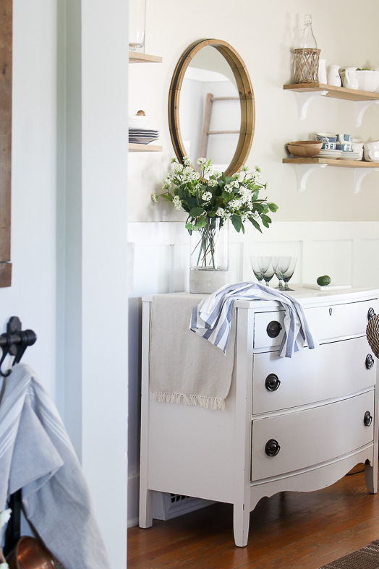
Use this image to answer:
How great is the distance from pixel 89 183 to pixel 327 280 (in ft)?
6.65

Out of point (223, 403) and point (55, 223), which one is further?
point (223, 403)

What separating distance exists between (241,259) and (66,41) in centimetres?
205

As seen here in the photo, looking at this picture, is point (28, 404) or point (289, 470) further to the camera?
point (289, 470)

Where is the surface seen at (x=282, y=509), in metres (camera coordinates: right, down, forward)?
(0.41, 0.99, 3.29)

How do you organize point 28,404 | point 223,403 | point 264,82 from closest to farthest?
point 28,404 < point 223,403 < point 264,82

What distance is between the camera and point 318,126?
3939 mm

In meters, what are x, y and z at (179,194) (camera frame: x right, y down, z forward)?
(-0.04, -0.37, 3.05)

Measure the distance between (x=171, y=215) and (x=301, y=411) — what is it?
995mm

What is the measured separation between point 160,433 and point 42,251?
1620mm

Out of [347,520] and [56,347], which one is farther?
[347,520]

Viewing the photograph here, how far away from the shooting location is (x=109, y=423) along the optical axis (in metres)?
1.67

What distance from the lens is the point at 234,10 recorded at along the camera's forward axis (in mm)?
3399

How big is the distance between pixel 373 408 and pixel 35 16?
8.46 ft

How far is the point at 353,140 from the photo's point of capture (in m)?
4.11

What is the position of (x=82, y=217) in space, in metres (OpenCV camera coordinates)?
(-0.23, -0.14, 1.57)

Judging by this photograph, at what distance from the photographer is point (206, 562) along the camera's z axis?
2.71m

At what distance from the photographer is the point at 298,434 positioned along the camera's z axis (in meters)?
2.99

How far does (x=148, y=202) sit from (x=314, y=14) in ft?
5.04

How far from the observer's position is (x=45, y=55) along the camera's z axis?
1.54 meters

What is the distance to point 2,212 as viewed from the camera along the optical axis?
4.72ft

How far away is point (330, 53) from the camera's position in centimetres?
398

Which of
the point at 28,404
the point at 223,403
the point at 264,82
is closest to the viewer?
the point at 28,404
